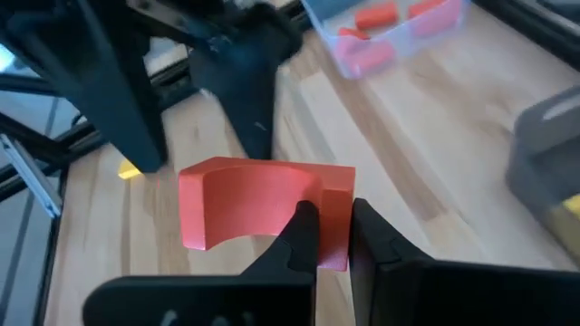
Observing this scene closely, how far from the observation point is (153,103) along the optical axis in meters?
0.101

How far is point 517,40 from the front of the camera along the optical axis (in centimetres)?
35.5

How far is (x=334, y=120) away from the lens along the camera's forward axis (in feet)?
1.289

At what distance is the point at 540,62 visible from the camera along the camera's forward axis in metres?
0.331

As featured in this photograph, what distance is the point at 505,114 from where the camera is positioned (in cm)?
31.6

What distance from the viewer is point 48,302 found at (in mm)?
413

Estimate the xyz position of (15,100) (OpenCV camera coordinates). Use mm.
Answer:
(-471, -110, 490)

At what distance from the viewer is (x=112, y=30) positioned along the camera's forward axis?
9.5 centimetres

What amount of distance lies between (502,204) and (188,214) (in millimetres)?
289

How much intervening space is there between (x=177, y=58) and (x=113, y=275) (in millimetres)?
433

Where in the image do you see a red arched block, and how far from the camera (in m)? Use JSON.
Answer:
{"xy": [263, 210], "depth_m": 0.119}

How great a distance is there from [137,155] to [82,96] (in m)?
0.029

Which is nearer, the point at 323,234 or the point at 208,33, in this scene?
the point at 323,234

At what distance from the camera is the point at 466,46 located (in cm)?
37.6

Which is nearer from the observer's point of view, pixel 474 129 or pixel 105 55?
pixel 105 55

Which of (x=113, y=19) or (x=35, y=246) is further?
(x=35, y=246)

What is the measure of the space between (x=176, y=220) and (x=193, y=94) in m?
0.244

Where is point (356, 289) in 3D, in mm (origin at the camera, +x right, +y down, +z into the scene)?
(13, 27, 63)
